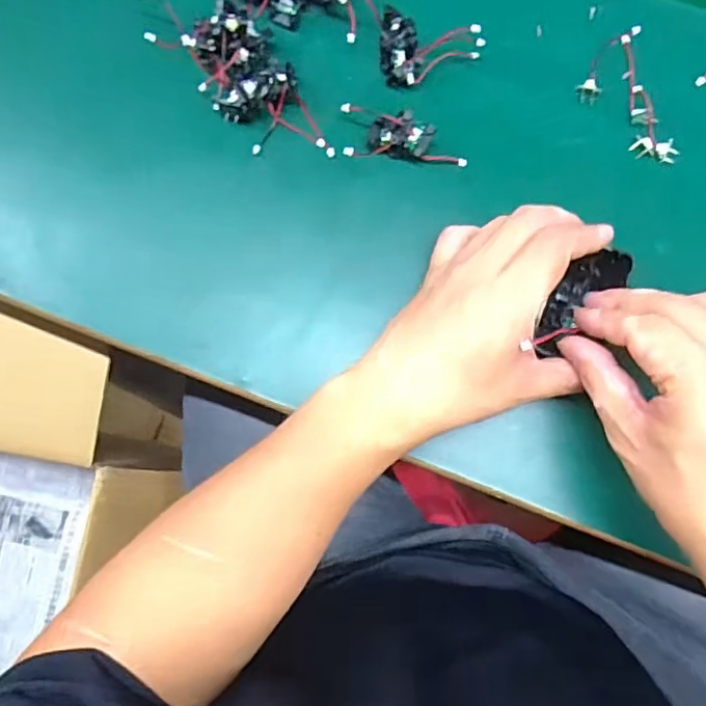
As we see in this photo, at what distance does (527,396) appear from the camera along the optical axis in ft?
1.099

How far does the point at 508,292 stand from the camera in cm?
31.3

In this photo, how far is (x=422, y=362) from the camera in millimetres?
321

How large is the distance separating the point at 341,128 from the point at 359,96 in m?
0.025

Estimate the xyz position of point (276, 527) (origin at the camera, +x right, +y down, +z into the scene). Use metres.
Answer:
(-0.040, 0.091, 0.319)

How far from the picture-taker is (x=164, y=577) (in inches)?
12.19

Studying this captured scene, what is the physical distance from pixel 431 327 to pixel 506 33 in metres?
0.217

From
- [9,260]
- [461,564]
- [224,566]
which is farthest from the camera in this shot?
[461,564]

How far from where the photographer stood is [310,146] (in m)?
0.397

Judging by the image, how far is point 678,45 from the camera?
398 mm

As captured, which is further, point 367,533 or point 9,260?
point 367,533

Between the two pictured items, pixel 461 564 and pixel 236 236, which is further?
pixel 461 564

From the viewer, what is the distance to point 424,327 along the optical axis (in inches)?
12.99

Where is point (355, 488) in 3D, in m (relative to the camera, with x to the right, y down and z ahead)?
(0.001, 0.073, 0.329)

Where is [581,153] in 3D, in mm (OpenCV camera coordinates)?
(150, -131, 399)

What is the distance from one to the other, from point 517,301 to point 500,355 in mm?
29

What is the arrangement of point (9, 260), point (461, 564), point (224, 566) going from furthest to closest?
point (461, 564) → point (9, 260) → point (224, 566)

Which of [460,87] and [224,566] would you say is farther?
[460,87]

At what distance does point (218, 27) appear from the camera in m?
0.382

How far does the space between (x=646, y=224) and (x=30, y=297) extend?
408 mm

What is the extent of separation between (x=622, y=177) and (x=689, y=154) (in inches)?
1.80

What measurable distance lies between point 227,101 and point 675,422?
1.030ft

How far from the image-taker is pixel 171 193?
0.400m
